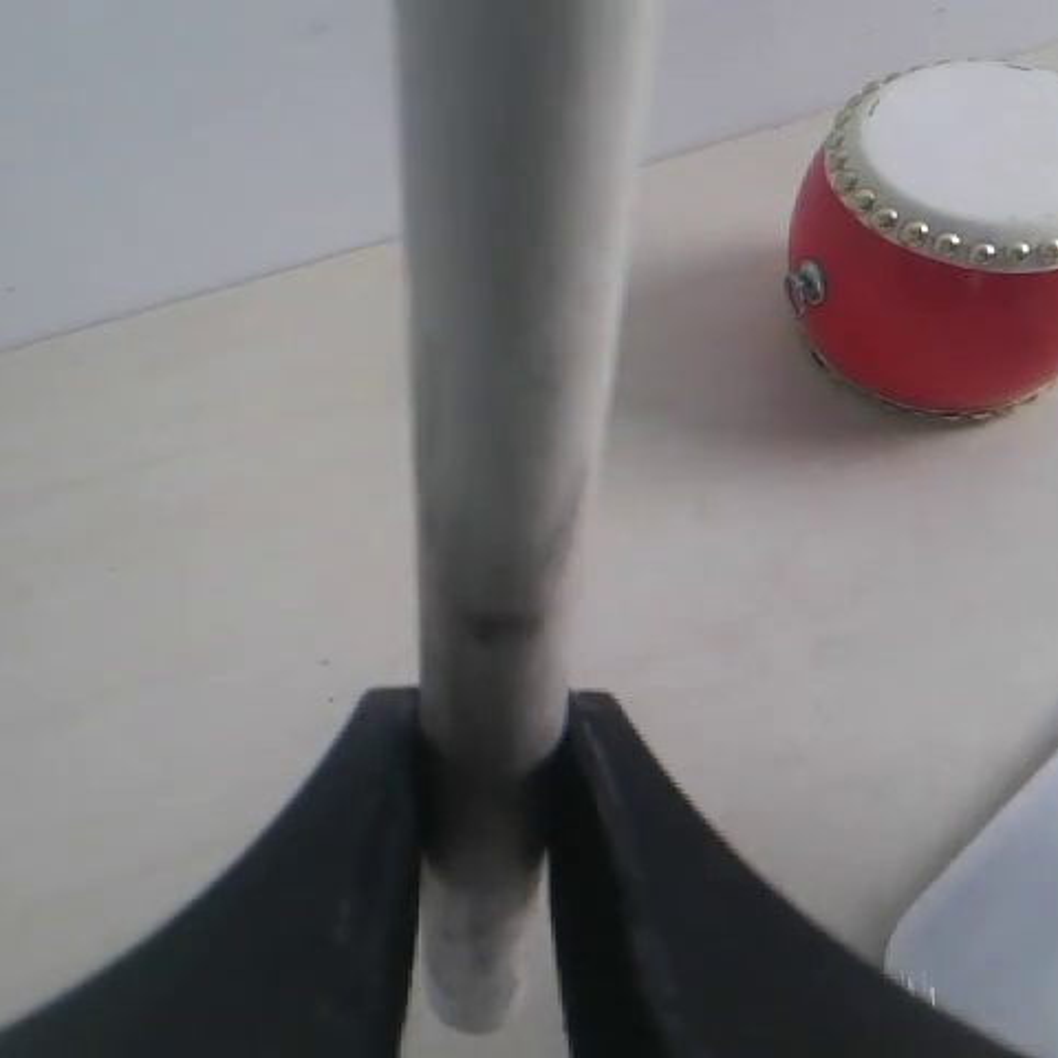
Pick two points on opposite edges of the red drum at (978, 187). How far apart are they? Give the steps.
Actual size ≈ 14.5 cm
Edge pixels: (934, 412), (1004, 61)
Size in the image = √((1004 - 934)² + (412 - 61)²) = 358 px
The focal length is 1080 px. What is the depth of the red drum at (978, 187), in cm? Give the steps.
Distance from the camera = focal length × actual size / size in the image = 1080 × 14.5 / 358 = 43.7 cm
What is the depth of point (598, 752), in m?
0.099
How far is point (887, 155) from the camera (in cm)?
42.7
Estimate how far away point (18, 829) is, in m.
0.411
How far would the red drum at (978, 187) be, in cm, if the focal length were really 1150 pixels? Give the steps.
Distance from the camera = focal length × actual size / size in the image = 1150 × 14.5 / 358 = 46.6 cm
